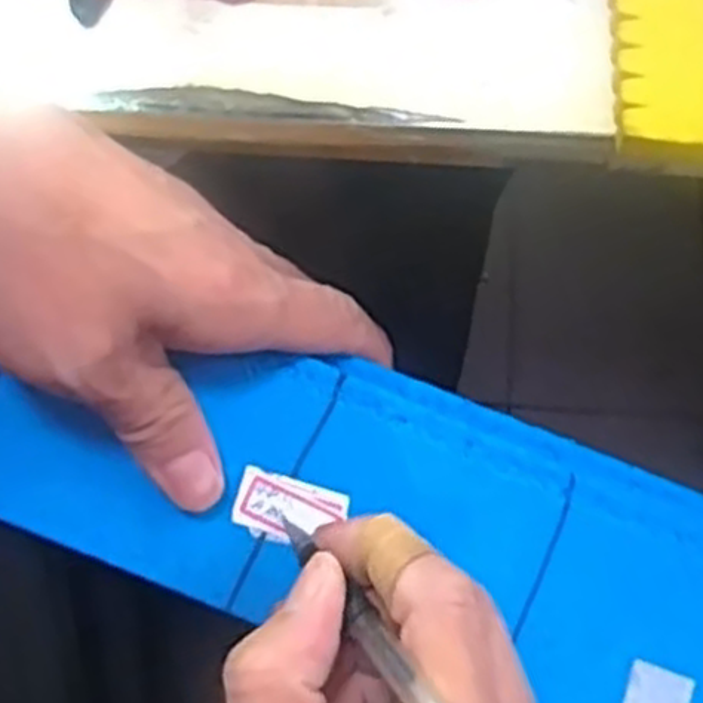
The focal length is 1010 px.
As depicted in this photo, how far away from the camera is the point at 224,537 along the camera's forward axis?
0.327 m

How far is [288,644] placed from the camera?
0.274 meters

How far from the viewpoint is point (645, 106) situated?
28.6 centimetres

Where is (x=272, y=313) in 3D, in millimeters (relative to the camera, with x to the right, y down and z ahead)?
(-23, -12, 300)

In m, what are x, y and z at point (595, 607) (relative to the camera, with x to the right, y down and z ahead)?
(0.077, 0.078, 0.335)

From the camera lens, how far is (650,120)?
0.284 m

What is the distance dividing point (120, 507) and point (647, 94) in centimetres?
20.1

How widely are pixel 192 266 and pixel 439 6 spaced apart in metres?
0.123

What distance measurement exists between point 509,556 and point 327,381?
0.079 m

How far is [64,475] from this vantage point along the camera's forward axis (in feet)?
1.053

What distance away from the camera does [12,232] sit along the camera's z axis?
0.850ft

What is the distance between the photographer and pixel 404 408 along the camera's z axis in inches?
13.07

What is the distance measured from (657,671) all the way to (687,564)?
34 mm

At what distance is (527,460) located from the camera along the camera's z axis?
33.5 cm

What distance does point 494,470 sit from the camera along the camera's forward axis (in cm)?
33.4

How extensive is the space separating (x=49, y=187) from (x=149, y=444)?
0.085 m

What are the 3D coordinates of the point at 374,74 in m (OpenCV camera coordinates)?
(0.007, -0.090, 0.318)
